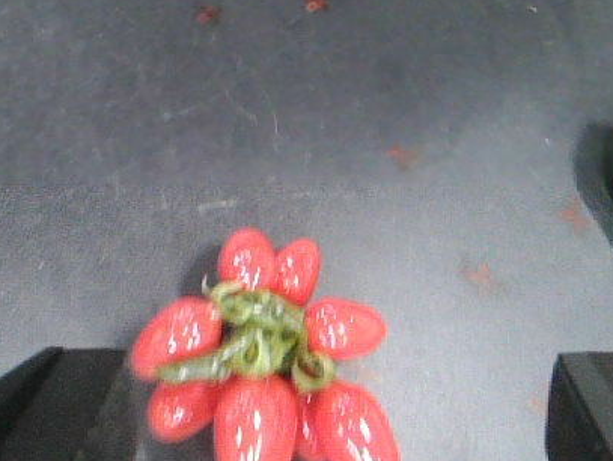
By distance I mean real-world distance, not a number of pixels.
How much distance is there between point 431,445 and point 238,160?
0.131 metres

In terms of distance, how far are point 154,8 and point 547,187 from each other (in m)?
0.186

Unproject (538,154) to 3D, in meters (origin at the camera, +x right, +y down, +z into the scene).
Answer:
(0.104, -0.034, 0.328)

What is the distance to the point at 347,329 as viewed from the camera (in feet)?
0.801

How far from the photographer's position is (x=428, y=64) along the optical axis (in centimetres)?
33.3

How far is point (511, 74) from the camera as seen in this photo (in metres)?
0.341

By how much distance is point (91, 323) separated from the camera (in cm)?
26.0

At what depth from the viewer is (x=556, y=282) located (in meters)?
0.308

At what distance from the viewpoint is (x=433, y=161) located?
0.315 m

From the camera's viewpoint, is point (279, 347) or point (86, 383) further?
point (279, 347)

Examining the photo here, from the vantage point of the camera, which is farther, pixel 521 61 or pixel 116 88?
pixel 521 61

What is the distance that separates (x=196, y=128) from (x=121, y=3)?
64mm

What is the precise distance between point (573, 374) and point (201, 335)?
143 mm

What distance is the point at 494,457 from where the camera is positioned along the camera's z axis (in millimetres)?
277

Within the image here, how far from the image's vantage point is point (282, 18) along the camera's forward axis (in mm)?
323

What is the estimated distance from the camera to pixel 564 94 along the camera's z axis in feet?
1.126

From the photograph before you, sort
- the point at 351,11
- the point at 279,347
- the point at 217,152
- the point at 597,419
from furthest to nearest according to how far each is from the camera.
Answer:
the point at 351,11 → the point at 217,152 → the point at 279,347 → the point at 597,419

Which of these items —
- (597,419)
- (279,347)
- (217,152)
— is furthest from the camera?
(217,152)

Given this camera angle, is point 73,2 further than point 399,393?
Yes

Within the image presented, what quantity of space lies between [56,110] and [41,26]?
38 millimetres

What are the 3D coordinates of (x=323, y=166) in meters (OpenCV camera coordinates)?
(0.007, -0.026, 0.303)

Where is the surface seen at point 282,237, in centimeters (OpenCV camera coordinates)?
(-0.9, 0.3, 28.7)

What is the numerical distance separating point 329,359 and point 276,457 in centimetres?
3.5
